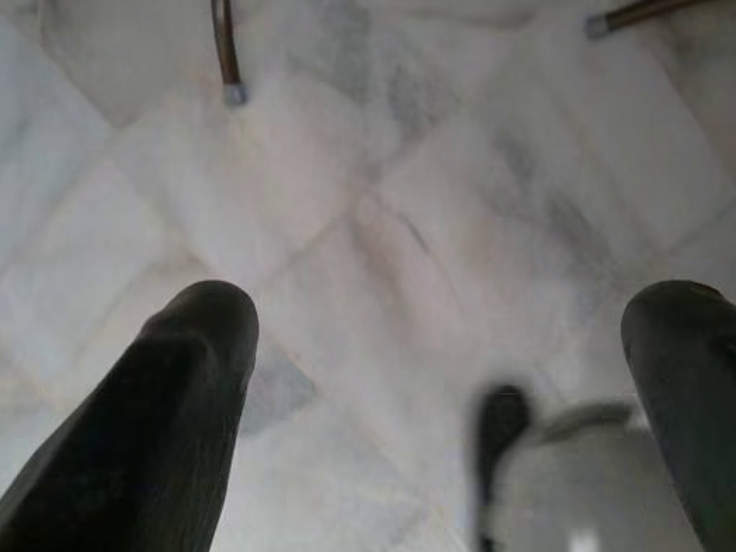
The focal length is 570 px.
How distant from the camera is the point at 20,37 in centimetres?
71.5

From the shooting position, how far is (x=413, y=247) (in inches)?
24.22

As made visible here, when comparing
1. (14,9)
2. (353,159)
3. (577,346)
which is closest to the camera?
(577,346)

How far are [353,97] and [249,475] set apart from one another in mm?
429

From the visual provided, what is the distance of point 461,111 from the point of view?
2.042 feet

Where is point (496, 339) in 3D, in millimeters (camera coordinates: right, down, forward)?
(135, 67, 592)

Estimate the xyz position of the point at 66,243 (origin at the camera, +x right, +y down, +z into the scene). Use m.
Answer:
(-0.346, -0.037, 0.677)

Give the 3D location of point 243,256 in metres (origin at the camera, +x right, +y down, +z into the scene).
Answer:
(-0.137, -0.021, 0.644)

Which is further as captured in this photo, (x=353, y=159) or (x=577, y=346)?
(x=353, y=159)

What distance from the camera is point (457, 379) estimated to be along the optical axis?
59.4 cm

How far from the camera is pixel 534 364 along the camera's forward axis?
1.914ft

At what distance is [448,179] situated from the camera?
617mm

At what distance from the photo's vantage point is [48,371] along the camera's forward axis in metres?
0.667

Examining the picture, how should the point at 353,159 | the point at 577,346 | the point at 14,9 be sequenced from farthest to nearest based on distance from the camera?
the point at 14,9 > the point at 353,159 > the point at 577,346

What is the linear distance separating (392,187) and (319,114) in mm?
119

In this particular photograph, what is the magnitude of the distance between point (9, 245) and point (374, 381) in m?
0.457

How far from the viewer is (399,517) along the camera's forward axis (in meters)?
0.589

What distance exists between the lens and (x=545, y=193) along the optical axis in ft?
1.967

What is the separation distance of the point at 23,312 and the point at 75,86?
27.2cm

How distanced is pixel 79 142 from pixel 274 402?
381mm

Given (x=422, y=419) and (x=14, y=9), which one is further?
(x=14, y=9)

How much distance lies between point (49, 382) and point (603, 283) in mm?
621

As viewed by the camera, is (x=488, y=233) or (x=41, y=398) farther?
(x=41, y=398)
